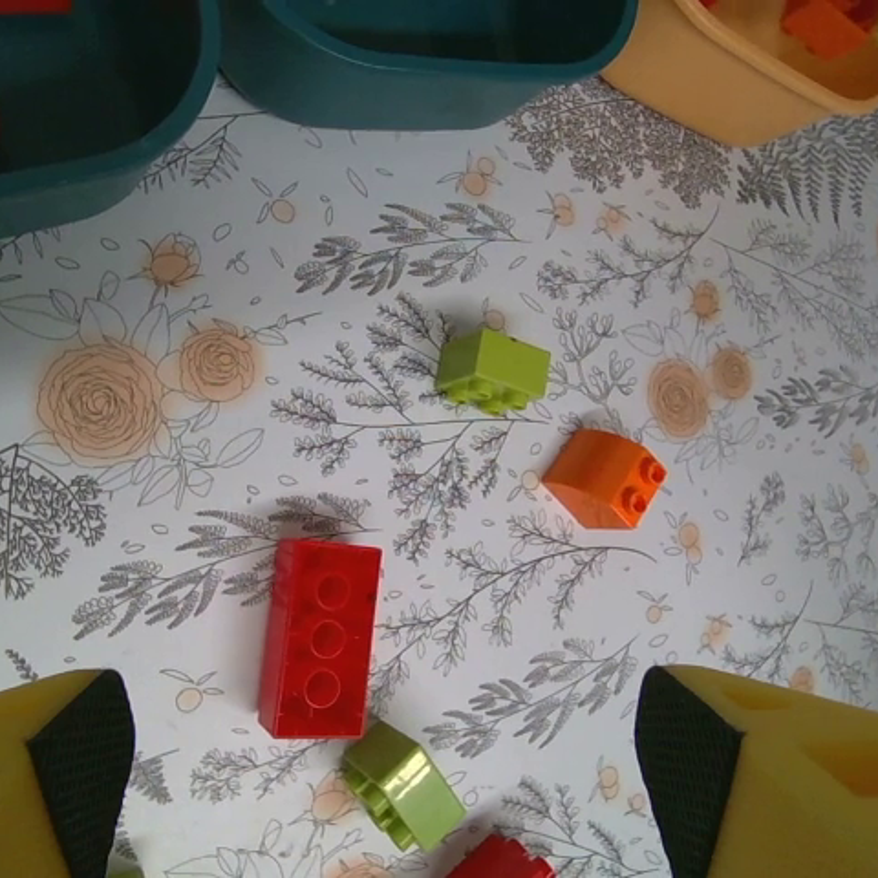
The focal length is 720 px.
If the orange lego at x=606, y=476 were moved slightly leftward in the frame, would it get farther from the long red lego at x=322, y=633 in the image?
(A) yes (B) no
(B) no

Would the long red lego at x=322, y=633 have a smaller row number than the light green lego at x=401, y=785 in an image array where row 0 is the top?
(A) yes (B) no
(A) yes

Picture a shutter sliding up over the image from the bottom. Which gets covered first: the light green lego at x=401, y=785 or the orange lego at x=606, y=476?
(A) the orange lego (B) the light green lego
(B) the light green lego

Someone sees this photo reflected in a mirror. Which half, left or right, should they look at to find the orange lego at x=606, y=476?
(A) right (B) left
(B) left

